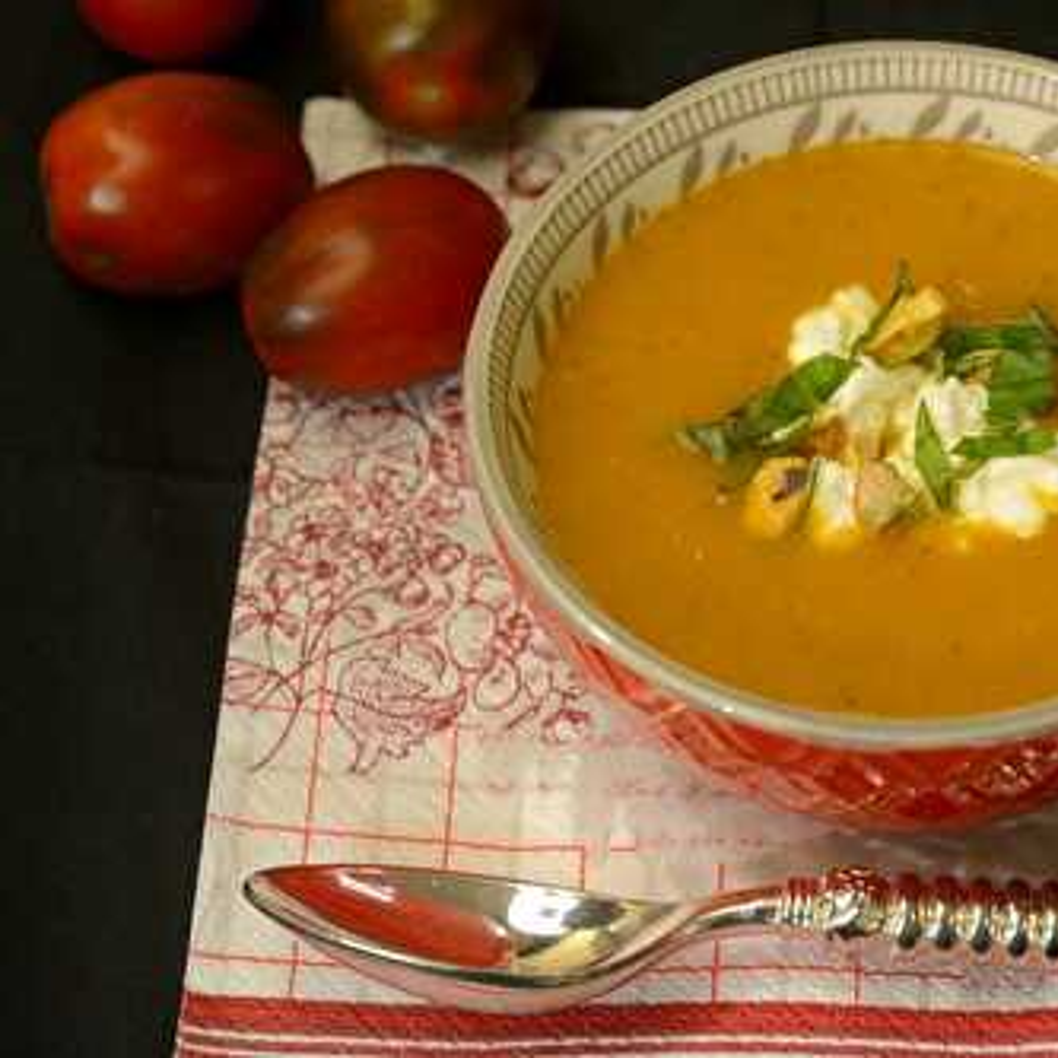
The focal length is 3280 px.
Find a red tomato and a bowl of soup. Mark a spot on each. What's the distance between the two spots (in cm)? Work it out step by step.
Red tomato: pixel (169, 182), depth ≈ 61.4 cm
Bowl of soup: pixel (910, 424), depth ≈ 55.0 cm
Gap across the image ≈ 14.4 cm
Depth gap = 61.4 - 55.0 = 6.4 cm
Total distance = √(gap across the image² + depth gap²) = √(14.4² + 6.4²) = 15.8 cm
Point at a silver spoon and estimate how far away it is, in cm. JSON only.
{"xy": [894, 913], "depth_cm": 52.4}
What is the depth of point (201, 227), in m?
0.618
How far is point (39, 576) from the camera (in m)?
0.601
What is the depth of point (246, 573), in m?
0.588
